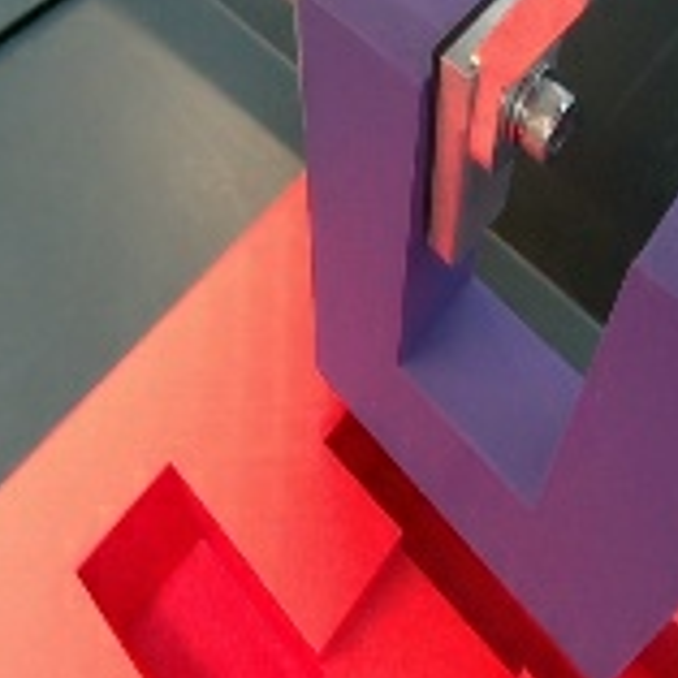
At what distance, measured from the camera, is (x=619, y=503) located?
0.124 metres

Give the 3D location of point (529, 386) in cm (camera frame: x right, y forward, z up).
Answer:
(4.6, 16.3, -0.9)

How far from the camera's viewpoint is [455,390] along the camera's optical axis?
163 mm

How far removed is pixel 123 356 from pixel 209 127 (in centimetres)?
10.3

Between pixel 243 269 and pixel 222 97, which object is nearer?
pixel 243 269

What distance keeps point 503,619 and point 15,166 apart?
0.272 meters

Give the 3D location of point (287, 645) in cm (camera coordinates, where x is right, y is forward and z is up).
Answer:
(-1.6, 21.9, -7.3)

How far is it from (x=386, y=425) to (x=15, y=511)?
10.9 cm

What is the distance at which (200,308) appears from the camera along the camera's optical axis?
226 mm

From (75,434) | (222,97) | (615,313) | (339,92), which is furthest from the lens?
(222,97)

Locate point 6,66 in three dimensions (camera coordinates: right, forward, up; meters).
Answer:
(-0.178, 0.361, 0.110)

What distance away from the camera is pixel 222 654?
22.6 centimetres

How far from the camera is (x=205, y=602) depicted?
0.233 m

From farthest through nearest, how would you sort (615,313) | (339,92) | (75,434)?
1. (75,434)
2. (339,92)
3. (615,313)

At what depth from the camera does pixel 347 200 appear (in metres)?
0.146

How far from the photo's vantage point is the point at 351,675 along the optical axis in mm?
185

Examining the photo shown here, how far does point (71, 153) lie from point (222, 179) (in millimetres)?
78

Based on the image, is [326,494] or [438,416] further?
[326,494]

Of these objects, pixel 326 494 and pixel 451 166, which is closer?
pixel 451 166

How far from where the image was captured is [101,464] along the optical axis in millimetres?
204

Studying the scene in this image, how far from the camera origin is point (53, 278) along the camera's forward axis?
0.985 ft

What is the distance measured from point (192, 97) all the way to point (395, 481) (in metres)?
0.198

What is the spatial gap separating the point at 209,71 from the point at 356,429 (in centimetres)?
20.1
